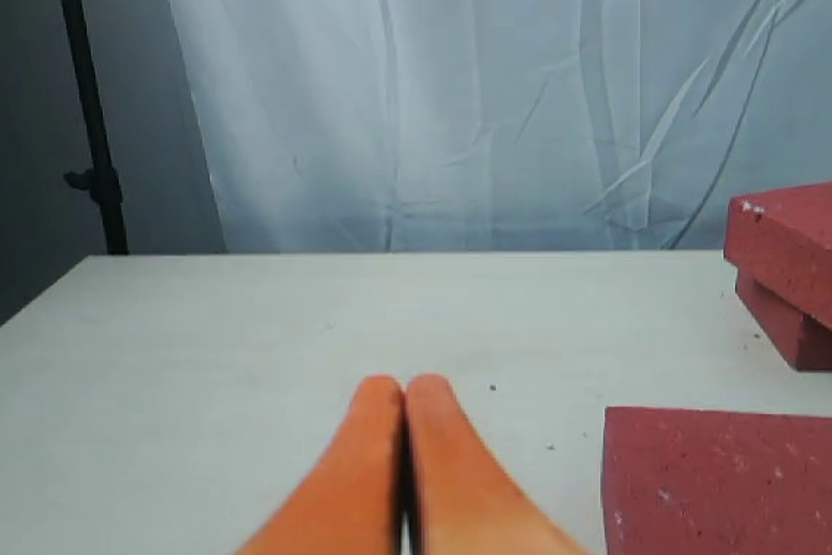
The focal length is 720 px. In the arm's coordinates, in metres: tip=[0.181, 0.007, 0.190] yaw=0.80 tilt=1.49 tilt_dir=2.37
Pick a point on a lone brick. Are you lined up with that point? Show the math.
Lone brick: pixel (743, 508)
Spot straight below the gripper: below the picture
Gap right in the picture: about 0.148 m
Gap up in the picture: about 0.144 m
Picture right, in the arm's axes = (cos(yaw), sin(yaw)) = (cos(0.80), sin(0.80)) = (0.697, 0.717)
Picture up, in the arm's axes = (-sin(yaw), cos(yaw)) = (-0.717, 0.697)
Move = gap right * picture right + gap up * picture up = 0.148 * (0.697, 0.717) + 0.144 * (-0.717, 0.697) = (0.000, 0.206) m
Target = tip + move = (0.181, 0.007) + (0.000, 0.206) = (0.181, 0.213) m
Distance to move = sqrt(0.000^2 + 0.206^2) = 0.206 m
Lined up (within 0.02 m)? 0.206 >= 0.02, so no
